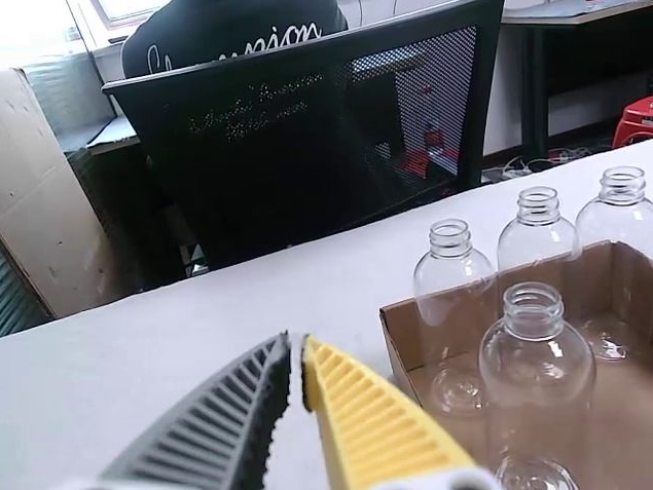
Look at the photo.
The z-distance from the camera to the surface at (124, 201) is 212 cm.
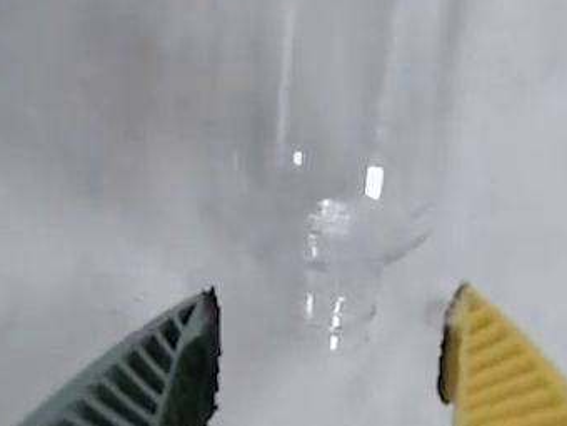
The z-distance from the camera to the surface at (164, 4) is 14 cm.
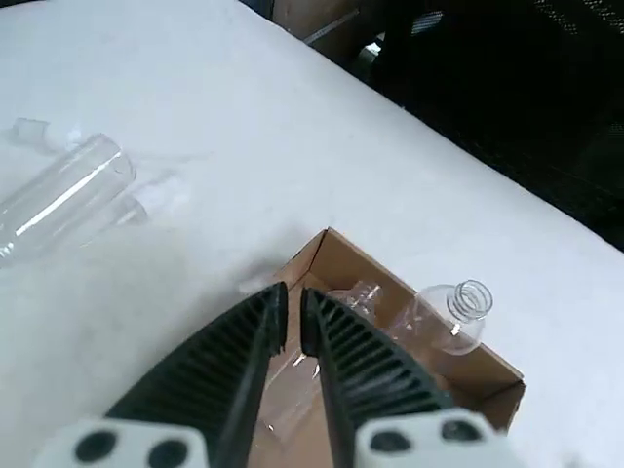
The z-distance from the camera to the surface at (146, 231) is 32 cm.
